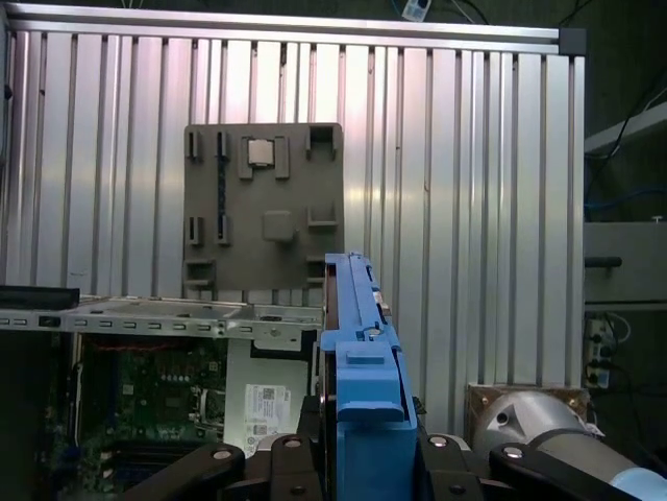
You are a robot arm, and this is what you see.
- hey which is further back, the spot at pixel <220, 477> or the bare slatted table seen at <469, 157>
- The bare slatted table seen at <469, 157>.
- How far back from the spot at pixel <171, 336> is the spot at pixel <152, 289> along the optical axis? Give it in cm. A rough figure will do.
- 16 cm.
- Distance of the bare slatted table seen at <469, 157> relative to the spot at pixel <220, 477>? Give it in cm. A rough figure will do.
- 54 cm.
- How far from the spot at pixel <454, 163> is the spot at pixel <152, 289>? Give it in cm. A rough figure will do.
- 44 cm.
